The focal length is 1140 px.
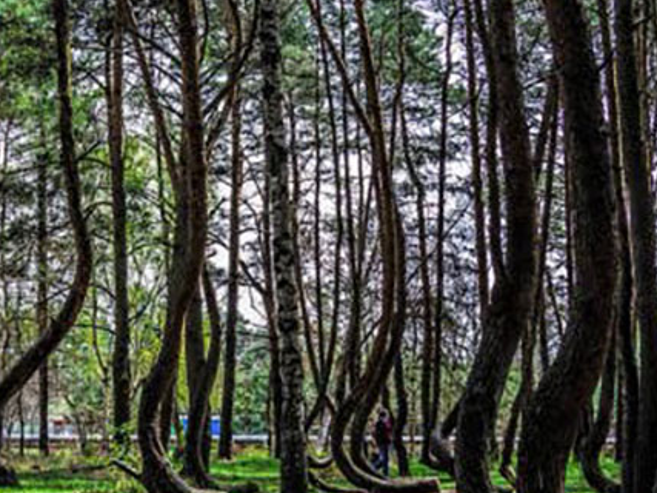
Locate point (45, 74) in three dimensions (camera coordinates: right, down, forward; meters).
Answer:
(-5.42, -3.33, 21.53)

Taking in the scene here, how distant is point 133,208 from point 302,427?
15.8 m

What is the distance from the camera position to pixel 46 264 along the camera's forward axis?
30.5 meters

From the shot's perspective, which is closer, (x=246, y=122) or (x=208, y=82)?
(x=208, y=82)

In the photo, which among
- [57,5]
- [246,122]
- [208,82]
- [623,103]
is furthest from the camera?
[246,122]

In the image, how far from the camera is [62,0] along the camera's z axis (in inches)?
461

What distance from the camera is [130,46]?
24.3 m

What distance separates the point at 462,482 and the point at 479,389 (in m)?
0.88

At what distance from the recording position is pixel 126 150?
2718cm

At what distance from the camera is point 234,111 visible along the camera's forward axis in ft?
87.8

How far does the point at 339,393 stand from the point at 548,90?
22.7 feet

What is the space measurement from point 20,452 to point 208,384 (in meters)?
16.3

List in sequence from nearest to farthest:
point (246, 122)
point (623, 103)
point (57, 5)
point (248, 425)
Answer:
1. point (57, 5)
2. point (623, 103)
3. point (246, 122)
4. point (248, 425)

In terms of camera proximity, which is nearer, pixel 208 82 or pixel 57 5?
pixel 57 5

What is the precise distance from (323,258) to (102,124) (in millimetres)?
15758

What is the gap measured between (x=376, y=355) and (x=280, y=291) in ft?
15.6

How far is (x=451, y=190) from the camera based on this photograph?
108ft

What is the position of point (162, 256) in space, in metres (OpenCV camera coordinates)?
(-4.36, 0.26, 29.84)

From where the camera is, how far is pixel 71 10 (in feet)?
70.0

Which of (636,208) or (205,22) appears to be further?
(205,22)

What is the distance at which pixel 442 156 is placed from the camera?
1028 inches

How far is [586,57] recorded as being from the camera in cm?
837

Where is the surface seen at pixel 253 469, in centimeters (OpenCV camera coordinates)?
(-173, 507, 2615)
